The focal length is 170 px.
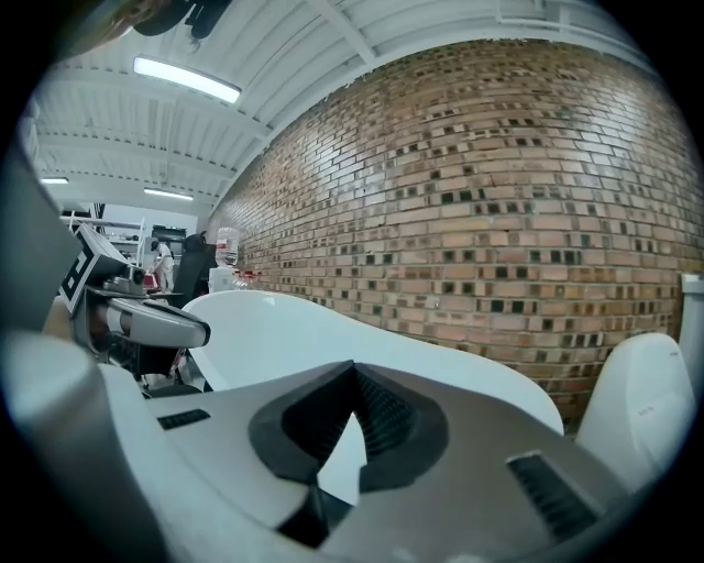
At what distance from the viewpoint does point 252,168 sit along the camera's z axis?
73.01 inches

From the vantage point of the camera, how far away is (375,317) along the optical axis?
750mm

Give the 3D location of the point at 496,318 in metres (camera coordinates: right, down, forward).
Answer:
(0.505, 0.145, 0.468)

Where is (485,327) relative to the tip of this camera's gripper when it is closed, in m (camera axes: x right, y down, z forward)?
(0.481, 0.126, 0.382)

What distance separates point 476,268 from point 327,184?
3.068 ft

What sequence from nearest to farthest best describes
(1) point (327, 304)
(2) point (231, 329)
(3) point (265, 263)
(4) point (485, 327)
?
(4) point (485, 327)
(2) point (231, 329)
(1) point (327, 304)
(3) point (265, 263)

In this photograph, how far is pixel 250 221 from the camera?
1.68 m

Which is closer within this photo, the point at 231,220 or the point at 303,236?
the point at 303,236

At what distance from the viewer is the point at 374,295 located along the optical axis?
2.481 ft

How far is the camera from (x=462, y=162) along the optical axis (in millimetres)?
524

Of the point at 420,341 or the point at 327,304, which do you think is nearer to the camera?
the point at 420,341

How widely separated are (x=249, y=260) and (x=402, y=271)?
1659mm

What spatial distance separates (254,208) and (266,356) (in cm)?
162.4

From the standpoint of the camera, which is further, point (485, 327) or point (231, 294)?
point (231, 294)

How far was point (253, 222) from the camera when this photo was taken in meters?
1.62

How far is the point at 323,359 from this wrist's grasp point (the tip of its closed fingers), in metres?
0.80

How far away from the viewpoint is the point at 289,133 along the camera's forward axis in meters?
1.32

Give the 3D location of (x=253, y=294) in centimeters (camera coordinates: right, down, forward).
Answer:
(-55.7, 9.4, 84.4)

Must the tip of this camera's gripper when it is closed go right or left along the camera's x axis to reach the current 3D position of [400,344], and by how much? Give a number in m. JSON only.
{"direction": "right", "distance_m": 0.196}

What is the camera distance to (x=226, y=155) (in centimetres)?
213.2

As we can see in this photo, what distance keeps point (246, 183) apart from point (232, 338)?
225.2 cm

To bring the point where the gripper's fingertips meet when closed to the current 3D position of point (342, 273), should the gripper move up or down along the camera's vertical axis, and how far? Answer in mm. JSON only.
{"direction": "up", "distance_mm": 75}

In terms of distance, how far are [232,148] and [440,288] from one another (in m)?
3.56

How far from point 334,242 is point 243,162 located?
9.563 ft

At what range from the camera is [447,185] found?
1.863ft

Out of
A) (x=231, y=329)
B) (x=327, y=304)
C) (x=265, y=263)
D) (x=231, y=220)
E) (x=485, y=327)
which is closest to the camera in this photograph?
(x=485, y=327)

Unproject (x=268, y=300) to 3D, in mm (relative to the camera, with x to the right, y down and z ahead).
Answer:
(-486, 135, 891)
